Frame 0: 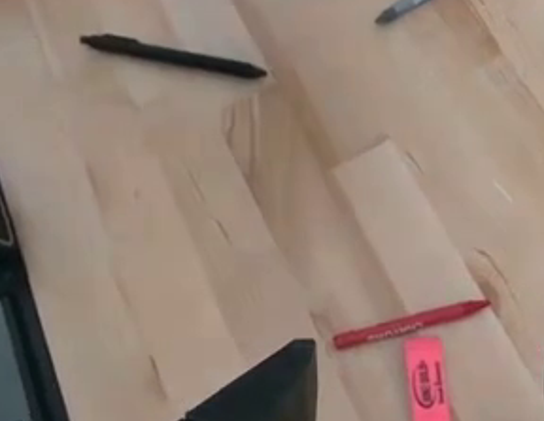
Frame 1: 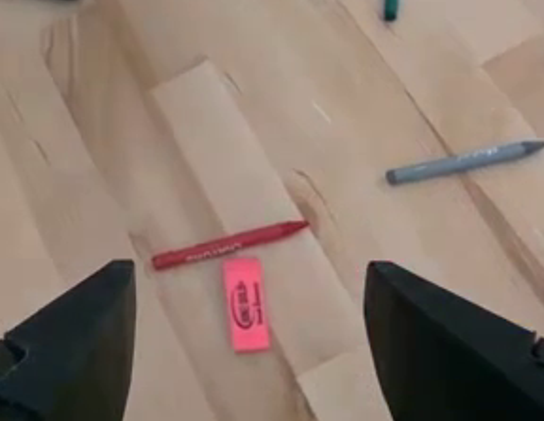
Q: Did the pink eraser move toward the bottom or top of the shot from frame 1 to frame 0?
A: bottom
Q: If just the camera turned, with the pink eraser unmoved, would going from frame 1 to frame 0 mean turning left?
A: yes
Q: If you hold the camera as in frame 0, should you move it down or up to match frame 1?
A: down
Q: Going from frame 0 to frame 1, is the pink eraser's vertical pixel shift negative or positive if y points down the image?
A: negative
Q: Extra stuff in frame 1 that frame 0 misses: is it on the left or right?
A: right
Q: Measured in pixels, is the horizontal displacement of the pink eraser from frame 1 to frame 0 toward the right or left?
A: right
